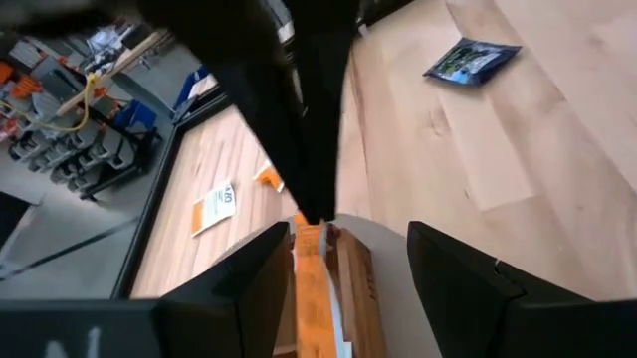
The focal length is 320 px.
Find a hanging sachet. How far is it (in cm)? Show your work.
Position in the image: (310, 268)
Opposite edges: (295, 285), (331, 284)
Apparent size = √((331 - 295)² + (285 - 284)²) = 36 px
Actual size ≈ 1.3 cm
Depth = focal length · actual size / apparent size = 320 · 1.3 / 36 = 11.6 cm
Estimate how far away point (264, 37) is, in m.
0.08
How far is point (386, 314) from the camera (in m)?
0.26
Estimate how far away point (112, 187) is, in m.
3.08
